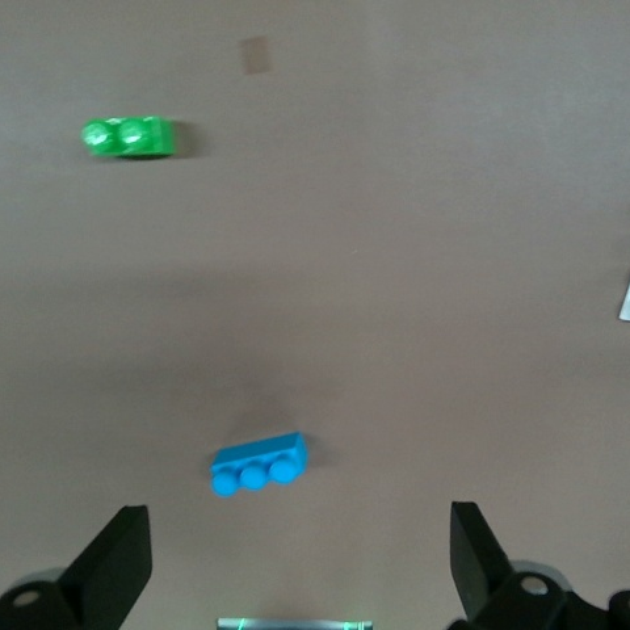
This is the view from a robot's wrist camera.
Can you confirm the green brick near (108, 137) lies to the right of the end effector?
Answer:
nope
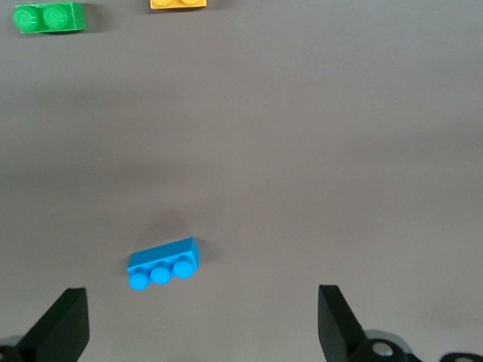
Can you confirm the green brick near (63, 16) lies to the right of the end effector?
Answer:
nope
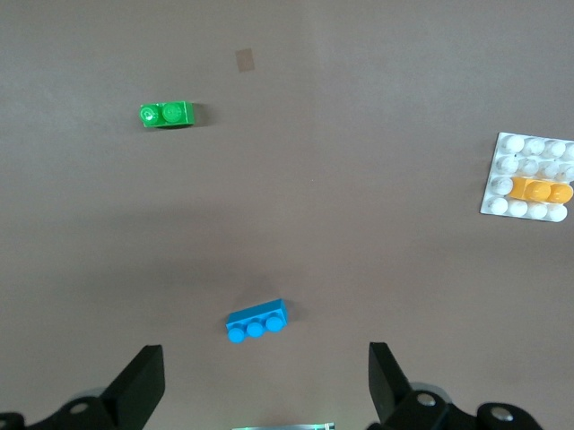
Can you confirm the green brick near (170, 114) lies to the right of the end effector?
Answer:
nope
